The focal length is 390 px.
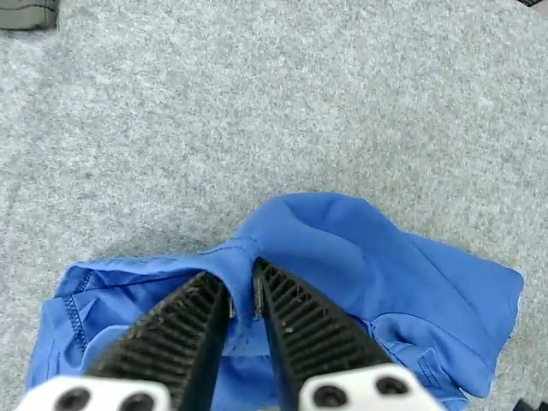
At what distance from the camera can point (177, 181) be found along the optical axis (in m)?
0.29

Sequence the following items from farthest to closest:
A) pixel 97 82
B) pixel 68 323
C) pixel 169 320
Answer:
pixel 97 82 > pixel 68 323 > pixel 169 320

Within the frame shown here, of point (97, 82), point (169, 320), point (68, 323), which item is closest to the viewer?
point (169, 320)

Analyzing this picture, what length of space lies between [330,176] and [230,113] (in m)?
0.09

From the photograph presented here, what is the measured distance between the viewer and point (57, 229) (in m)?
0.27

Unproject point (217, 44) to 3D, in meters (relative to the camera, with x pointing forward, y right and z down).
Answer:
(0.301, -0.036, -0.121)

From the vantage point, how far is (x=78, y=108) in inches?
11.02

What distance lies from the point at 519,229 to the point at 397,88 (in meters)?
0.16

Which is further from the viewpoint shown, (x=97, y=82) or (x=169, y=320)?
(x=97, y=82)

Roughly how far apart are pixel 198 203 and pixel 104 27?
14.5cm

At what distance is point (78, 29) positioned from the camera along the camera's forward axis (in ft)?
0.93

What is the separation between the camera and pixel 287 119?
0.31m

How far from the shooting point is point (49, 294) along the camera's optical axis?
0.27m

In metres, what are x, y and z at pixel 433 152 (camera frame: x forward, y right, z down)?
(0.331, 0.144, -0.040)

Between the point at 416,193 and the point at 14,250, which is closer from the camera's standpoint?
the point at 14,250

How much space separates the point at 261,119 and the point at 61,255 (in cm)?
17.6

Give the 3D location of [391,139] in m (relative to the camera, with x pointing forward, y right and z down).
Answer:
(0.325, 0.106, -0.051)

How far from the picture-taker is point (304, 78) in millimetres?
313

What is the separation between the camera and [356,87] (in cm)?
32.1

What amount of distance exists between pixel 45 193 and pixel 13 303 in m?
0.08

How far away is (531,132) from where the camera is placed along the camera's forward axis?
1.147 ft

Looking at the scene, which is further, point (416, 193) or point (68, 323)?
point (416, 193)

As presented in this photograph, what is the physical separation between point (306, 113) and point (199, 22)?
10.8cm
